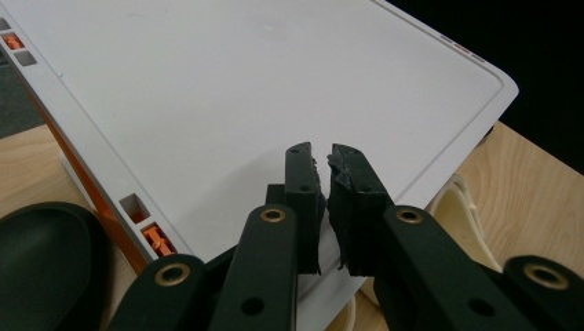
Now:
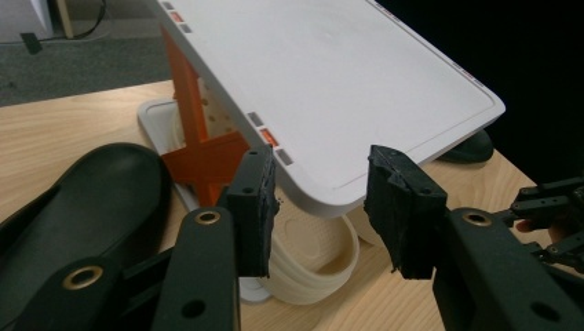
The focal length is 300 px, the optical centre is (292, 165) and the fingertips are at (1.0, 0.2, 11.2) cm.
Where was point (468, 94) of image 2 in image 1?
[469, 76]
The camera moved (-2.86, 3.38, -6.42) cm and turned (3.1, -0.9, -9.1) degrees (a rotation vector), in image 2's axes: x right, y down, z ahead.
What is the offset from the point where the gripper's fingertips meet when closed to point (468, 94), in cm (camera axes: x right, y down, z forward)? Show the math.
Match in image 1: (469, 76)
Lens distortion: small
Corrected for the turn = (469, 76) rotated by (-3.1, 0.9, 9.1) degrees = (484, 122)
Shift in y = 122 - 94 = 28 px
Pixels from centre = 122 - 165 = -43 px
Depth = (focal length * move down - pixels from centre * move ahead) / shift = (300 * 3.38 - (-43) * (-6.42)) / 28 = (1014 - 276.06) / 28 = 737.94 / 28 = 26.4 cm
Right of the camera ~ 15.7 cm
Down from the camera ~ -6.3 cm
From the fingertips = (right, down, depth) - fingertips = (15.7, -6.3, 26.4) - (1.0, 0.2, 11.2) = (14.7, -6.5, 15.2) cm
Between the fingers? no
